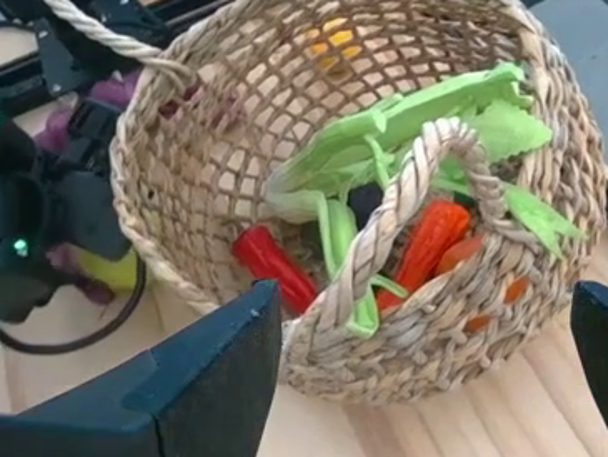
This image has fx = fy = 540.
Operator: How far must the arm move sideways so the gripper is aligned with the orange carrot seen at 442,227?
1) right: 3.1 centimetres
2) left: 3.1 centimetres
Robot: 1)
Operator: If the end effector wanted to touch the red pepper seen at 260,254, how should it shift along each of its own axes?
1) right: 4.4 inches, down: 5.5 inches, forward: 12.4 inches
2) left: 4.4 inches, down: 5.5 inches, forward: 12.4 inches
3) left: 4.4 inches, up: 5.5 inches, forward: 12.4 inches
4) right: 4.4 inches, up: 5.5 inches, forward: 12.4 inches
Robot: 2)
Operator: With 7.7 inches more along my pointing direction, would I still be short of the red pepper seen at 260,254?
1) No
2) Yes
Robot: 2)
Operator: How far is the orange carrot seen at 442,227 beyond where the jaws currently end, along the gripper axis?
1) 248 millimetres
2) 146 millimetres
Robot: 1)
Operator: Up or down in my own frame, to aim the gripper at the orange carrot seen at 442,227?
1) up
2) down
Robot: 2)
